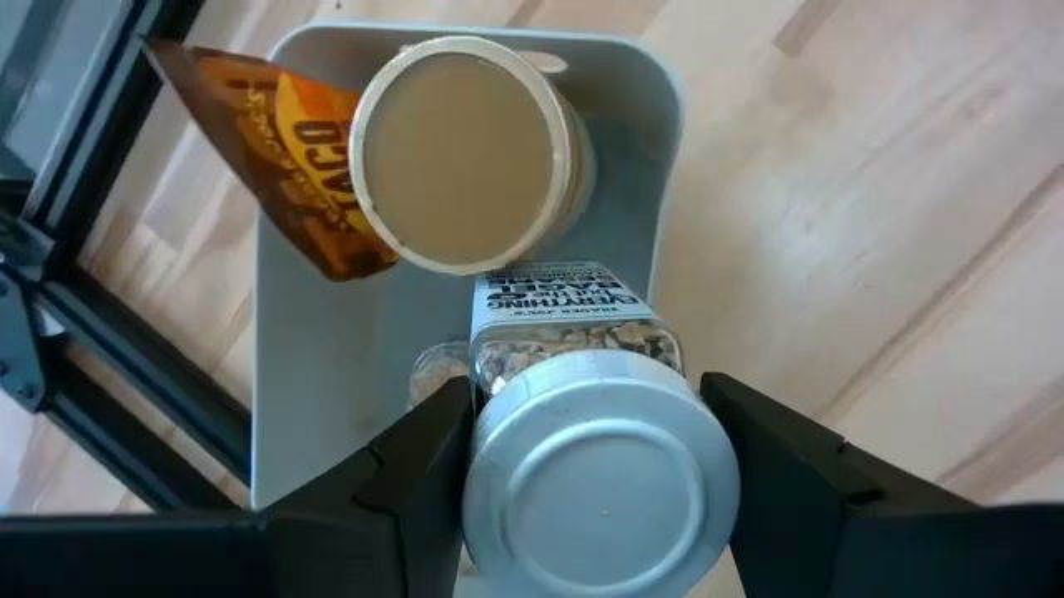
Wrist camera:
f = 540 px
Prompt: From this view, does the white lid at (459, 44) appear wider than 10 centimeters?
Response: no

Prompt: The metal lid at (600, 500) is the goal: which vertical direction on screen gets the white lid at (459, 44) there?
Response: down

Prompt: To get the silver-lidded spice jar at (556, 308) onto the white lid at (459, 44), is the required image direction down or up?
Response: up

Prompt: From the camera's point of view, does the metal lid at (600, 500) need to move closer or farther to get to the white lid at (459, 44)?
Response: farther

